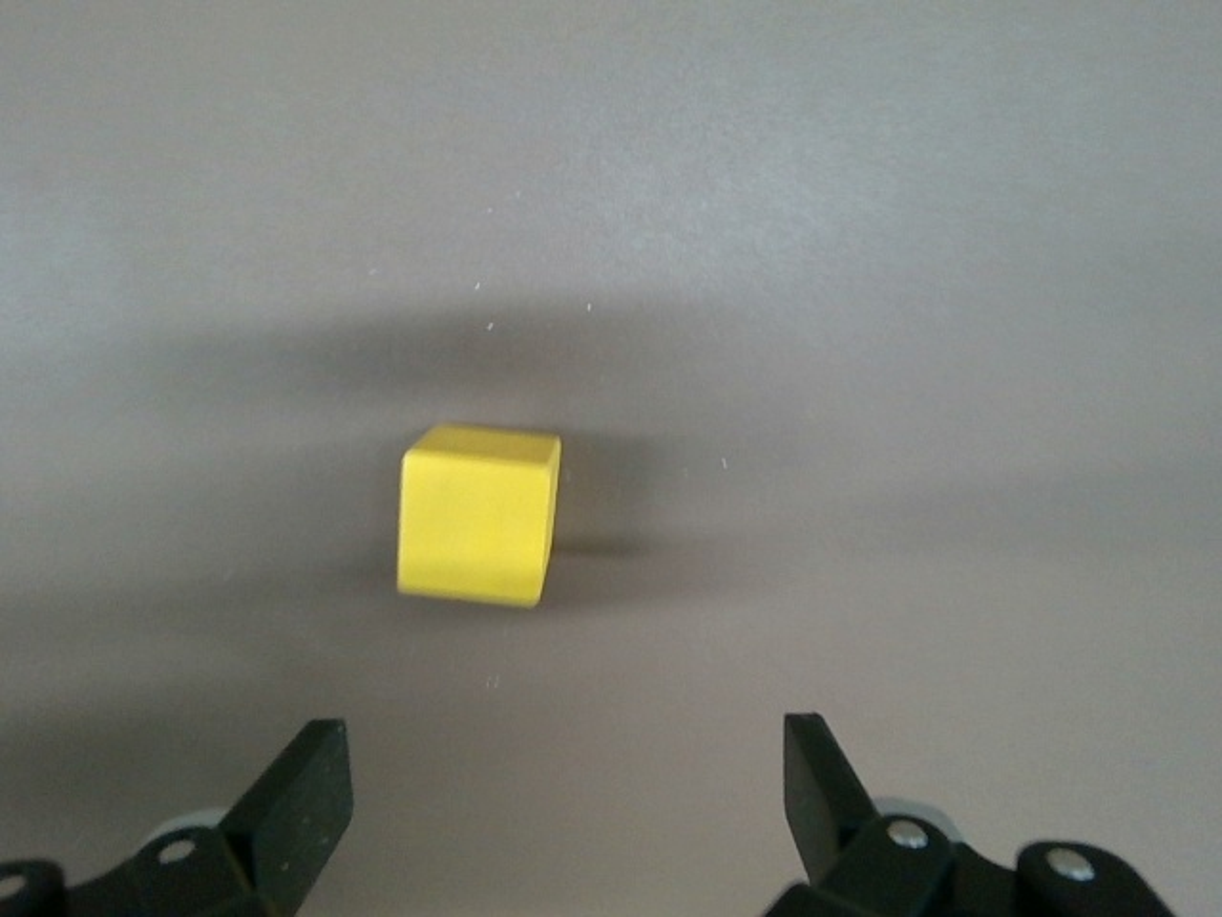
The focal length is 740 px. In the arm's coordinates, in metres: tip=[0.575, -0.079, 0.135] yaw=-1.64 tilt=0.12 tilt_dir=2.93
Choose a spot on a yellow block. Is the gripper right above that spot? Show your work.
Yellow block: pixel (478, 511)
Where the gripper would land: (592, 517)
Gap right in the picture ≈ -0.038 m
Gap up in the picture ≈ 0.017 m
Picture right, in the arm's axes = (cos(yaw), sin(yaw)) = (cos(-1.64), sin(-1.64)) = (-0.069, -0.998)
Picture up, in the arm's axes = (-sin(yaw), cos(yaw)) = (0.998, -0.069)
Move = gap right × picture right + gap up × picture up = -0.038 × (-0.069, -0.998) + 0.017 × (0.998, -0.069) = (0.020, 0.037) m
New position = tip + move = (0.575, -0.079) + (0.020, 0.037) = (0.595, -0.042) m
Length of the move = √(0.020² + 0.037²) = 0.042 m
Lined up (within 0.02 m)? 0.042 ≥ 0.02, so no
